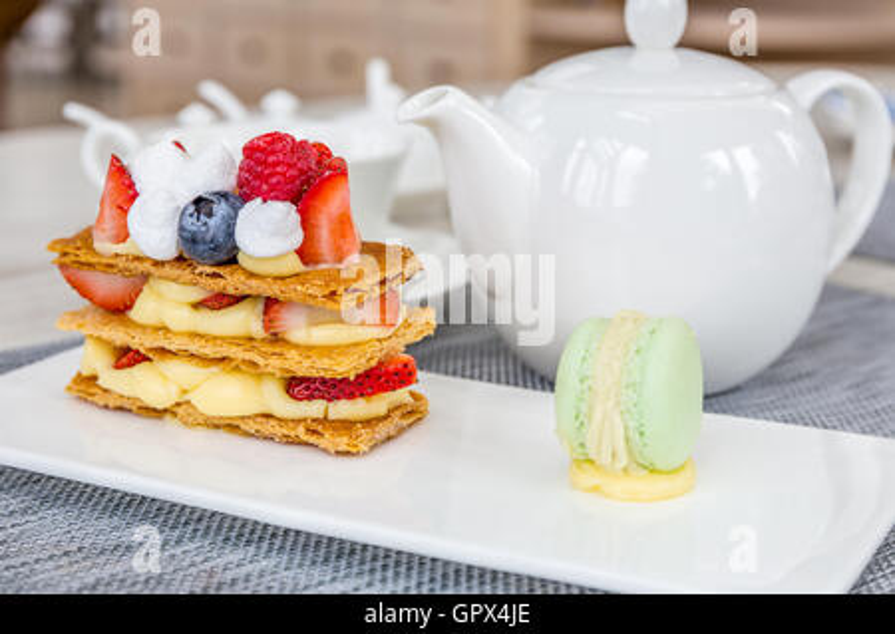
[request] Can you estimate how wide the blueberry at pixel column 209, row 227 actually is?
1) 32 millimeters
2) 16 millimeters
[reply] 2
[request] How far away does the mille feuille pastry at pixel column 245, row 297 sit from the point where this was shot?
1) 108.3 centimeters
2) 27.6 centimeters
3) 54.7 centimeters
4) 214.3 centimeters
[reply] 3
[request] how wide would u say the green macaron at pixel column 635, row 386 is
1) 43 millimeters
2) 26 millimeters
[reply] 1
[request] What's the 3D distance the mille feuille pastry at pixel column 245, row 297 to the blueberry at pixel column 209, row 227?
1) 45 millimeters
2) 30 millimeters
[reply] 2
